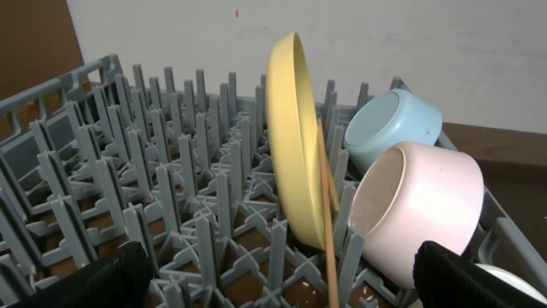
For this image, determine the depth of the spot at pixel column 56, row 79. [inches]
About 15.8 in.
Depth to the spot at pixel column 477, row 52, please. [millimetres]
About 510 mm.
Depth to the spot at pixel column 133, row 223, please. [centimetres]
About 21.7 cm.
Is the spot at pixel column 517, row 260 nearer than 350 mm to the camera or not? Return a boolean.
True
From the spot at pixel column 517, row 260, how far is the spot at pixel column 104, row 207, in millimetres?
About 365 mm.
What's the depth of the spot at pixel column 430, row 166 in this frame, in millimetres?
About 208 mm.
